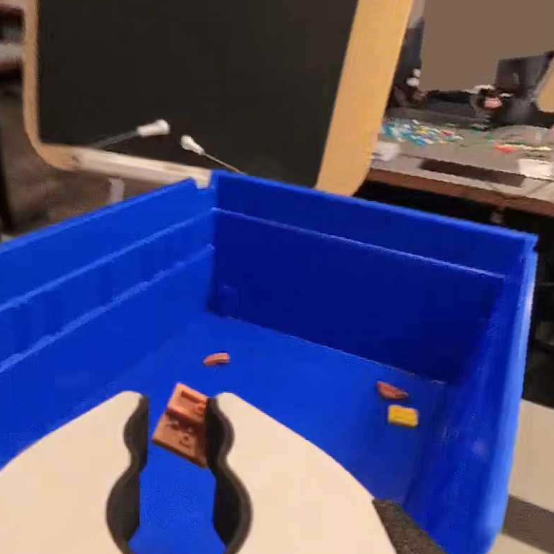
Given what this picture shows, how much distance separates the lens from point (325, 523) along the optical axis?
0.086 m

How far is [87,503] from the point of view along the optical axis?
3.25 inches

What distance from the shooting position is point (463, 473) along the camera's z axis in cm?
19.8

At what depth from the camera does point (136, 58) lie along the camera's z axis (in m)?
0.564

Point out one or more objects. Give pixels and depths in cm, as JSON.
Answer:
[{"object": "reddish-brown studded wedge plate", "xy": [181, 426], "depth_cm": 13.7}, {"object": "open blue plastic bin", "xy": [44, 302], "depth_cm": 27.6}]

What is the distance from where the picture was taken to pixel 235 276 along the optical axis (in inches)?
17.45

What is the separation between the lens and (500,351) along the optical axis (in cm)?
25.5

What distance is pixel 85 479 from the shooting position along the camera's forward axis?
0.088 m

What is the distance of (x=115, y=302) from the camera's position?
1.095 ft
